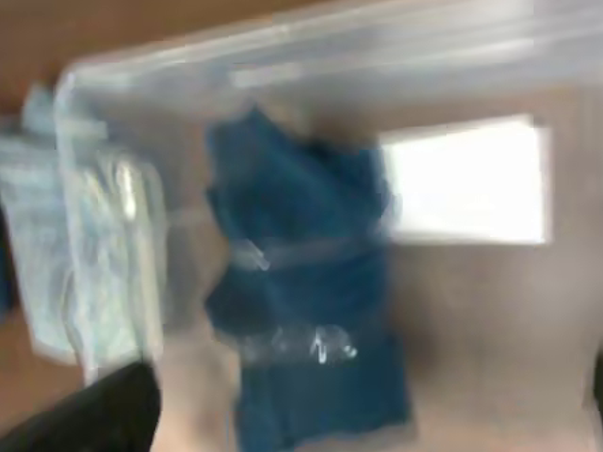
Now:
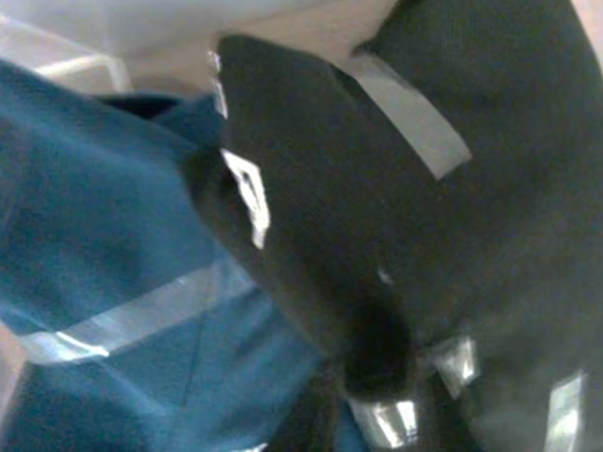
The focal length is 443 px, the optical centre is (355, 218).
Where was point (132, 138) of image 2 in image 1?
[306, 161]
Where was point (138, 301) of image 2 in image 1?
[289, 242]
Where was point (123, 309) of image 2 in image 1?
[281, 244]
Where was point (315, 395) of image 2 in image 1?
on the gripper
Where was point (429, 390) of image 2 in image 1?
on the gripper
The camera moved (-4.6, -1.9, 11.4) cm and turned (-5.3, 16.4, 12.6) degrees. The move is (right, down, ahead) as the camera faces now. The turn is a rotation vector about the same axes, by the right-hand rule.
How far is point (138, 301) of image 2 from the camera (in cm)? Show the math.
Same point in image 1: (289, 242)
Lens distortion: small
With the camera's turn undone = (289, 242) rotated by (5.3, -16.4, -12.6) degrees = (154, 231)
Parallax in y = 231 - 301 = -70 px
Pixels from centre = 231 - 218 = 13 px
Depth = (focal length * move down - pixels from centre * move ahead) / parallax = (443 * (-1.9) - 13 * 11.4) / (-70) = (-841.7 - 148.2) / (-70) = -989.9 / (-70) = 14.1 cm
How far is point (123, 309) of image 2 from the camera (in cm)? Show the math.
Same point in image 1: (281, 244)
Lens distortion: small
With the camera's turn undone = (281, 244) rotated by (5.3, -16.4, -12.6) degrees = (145, 235)
Parallax in y = 235 - 309 = -74 px
Pixels from centre = 235 - 218 = 17 px
Depth = (focal length * move down - pixels from centre * move ahead) / parallax = (443 * (-1.9) - 17 * 11.4) / (-74) = (-841.7 - 193.8) / (-74) = -1035.5 / (-74) = 14.0 cm
